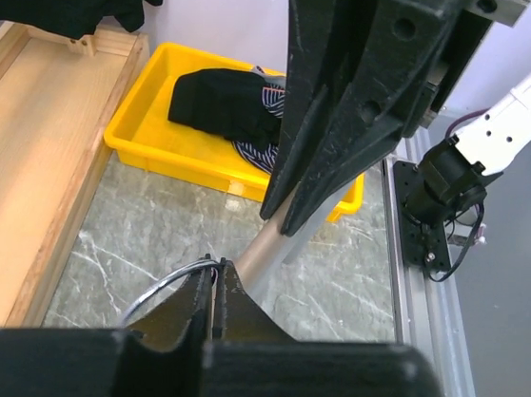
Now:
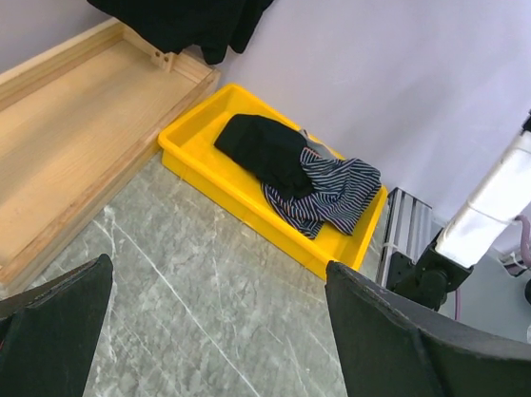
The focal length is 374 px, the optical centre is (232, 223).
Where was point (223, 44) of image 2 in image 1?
[136, 2]
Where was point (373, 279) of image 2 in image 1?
[381, 202]
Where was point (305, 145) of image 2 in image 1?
[264, 84]
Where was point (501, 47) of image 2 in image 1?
out of view
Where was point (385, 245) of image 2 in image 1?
[384, 158]
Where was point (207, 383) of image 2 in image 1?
hidden
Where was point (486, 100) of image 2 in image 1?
out of view
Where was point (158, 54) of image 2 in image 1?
[73, 41]
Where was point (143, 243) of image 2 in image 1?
[131, 256]
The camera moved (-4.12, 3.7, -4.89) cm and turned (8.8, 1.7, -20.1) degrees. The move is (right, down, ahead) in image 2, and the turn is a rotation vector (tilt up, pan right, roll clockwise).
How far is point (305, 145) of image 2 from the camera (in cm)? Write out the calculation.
Match in image 1: (264, 84)
Lens distortion: small
With the camera's turn undone = (264, 84) rotated by (-8.8, -1.7, 20.1) degrees = (286, 162)
Shift in x = 286 - 305 = -19 px
Pixels from centre = 286 - 232 = 54 px
Depth = (focal length × move right - pixels from centre × move ahead) / shift = (374 × (-4.12) - 54 × (-4.89)) / (-19) = (-1540.88 - (-264.06)) / (-19) = -1276.82 / (-19) = 67.2 cm
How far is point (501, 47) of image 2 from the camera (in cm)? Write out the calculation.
Match in image 1: out of view, so can't triangulate
Depth ≈ 59.3 cm
